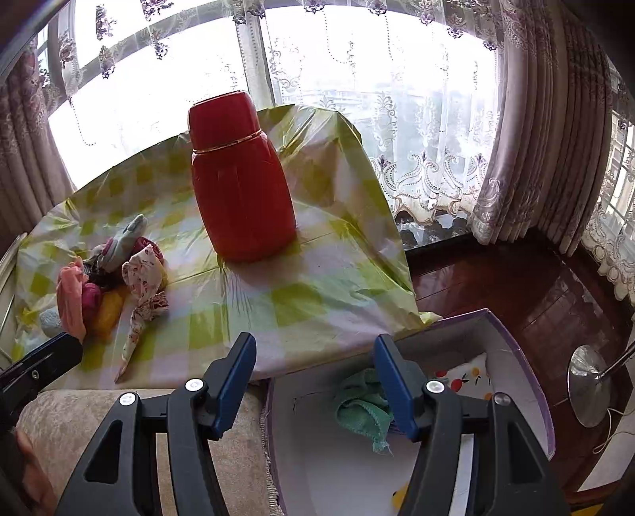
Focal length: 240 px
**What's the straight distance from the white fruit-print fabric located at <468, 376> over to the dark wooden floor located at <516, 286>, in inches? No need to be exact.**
44

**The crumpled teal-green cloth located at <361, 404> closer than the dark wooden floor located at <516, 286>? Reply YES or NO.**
YES

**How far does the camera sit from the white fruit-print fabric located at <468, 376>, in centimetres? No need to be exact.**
26

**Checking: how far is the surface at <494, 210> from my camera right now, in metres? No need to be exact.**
0.88

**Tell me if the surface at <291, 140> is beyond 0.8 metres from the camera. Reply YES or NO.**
NO

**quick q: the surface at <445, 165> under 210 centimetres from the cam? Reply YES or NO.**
YES

